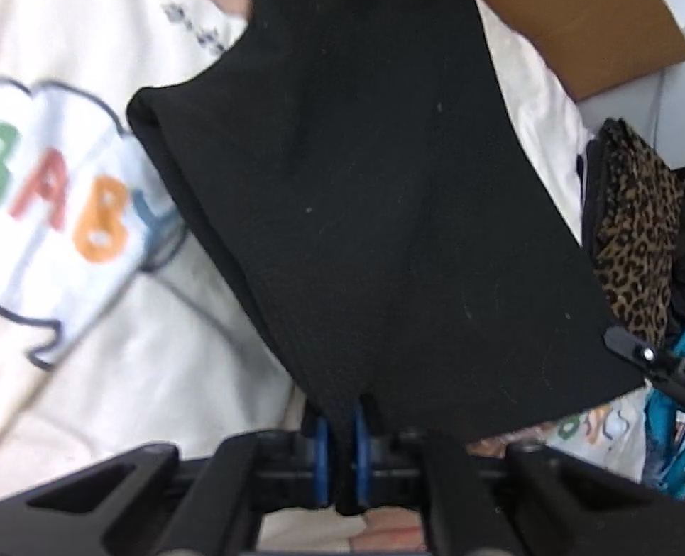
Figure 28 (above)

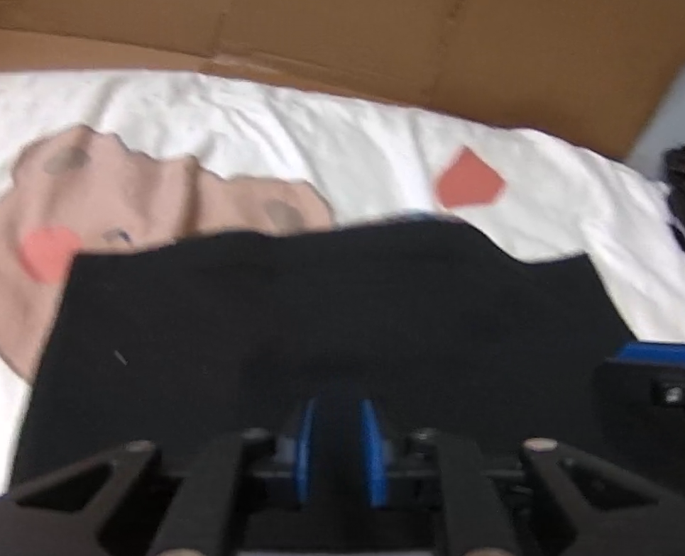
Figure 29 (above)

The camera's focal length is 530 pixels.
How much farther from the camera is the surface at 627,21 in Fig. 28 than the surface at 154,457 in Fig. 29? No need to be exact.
18 inches
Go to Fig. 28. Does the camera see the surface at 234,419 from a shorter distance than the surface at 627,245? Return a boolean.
true
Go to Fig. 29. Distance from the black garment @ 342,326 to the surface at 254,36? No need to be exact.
around 14 inches
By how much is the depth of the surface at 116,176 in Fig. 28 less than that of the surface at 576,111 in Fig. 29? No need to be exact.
8 inches
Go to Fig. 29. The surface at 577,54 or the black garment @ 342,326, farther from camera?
the surface at 577,54
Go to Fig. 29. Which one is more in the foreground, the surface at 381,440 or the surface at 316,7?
the surface at 381,440
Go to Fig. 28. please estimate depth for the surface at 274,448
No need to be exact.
around 4 inches
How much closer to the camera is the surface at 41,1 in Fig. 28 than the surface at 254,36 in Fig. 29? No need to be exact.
8 inches
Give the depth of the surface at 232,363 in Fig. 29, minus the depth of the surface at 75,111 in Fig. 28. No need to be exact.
-2 inches
